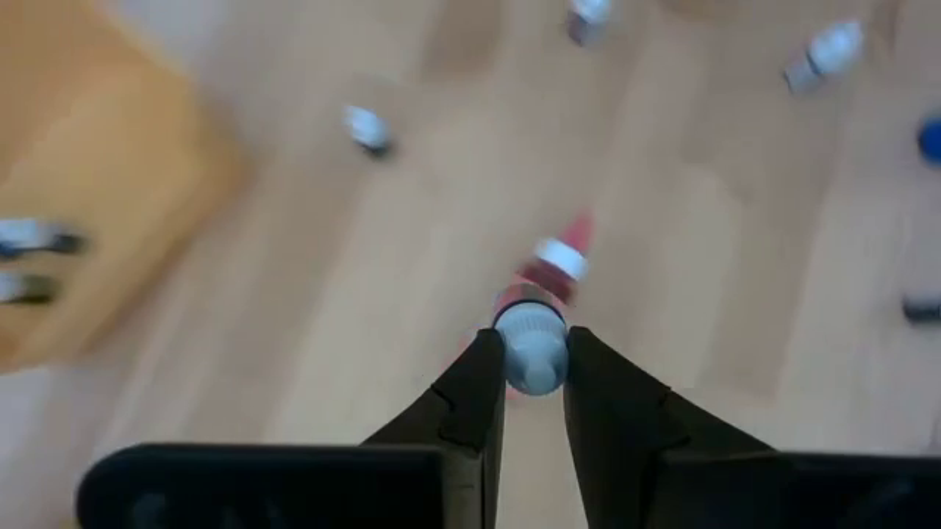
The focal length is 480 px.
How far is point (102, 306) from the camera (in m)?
0.276
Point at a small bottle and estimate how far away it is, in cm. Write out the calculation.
Location: (834, 50)
Endpoints: (814, 37), (835, 74)
Apparent size = √((835 - 814)² + (74 - 37)²) = 43 px
Physical size ≈ 2.7 cm
Depth = focal length × physical size / apparent size = 480 × 2.7 / 43 = 30.1 cm
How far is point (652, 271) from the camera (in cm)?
31.1
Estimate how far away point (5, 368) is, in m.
0.246
